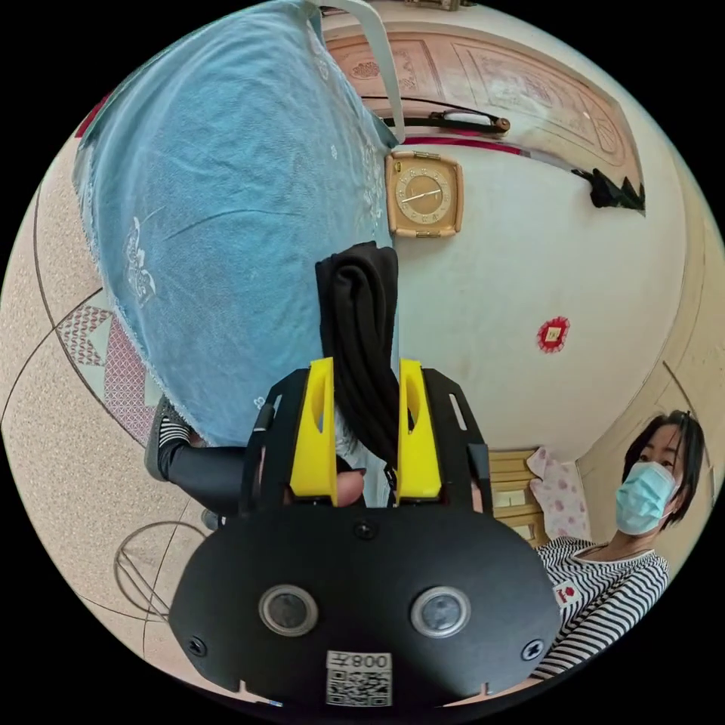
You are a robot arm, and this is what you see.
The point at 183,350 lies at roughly 0.198 m from the camera.
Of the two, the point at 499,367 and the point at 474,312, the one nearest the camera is the point at 474,312.
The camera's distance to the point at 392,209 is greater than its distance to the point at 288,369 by 0.552 m.
